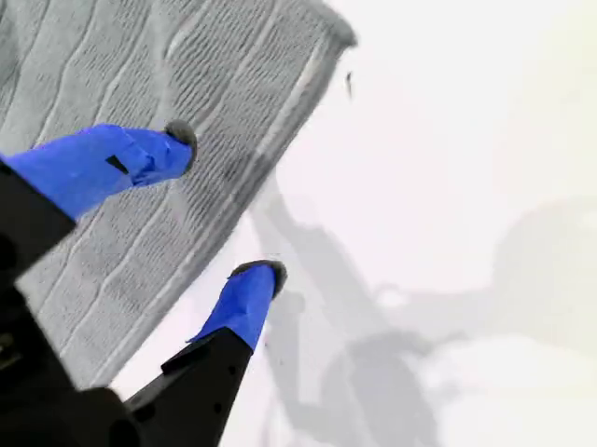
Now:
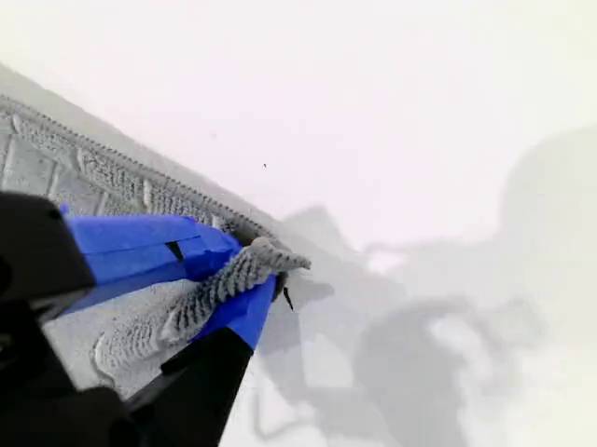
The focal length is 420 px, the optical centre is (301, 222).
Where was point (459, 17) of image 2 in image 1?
out of view
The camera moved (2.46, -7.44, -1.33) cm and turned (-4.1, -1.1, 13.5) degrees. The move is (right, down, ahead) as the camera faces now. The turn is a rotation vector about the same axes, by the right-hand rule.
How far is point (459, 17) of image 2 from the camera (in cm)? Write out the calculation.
Same point in image 1: out of view, so can't triangulate
Depth ~ 13.8 cm
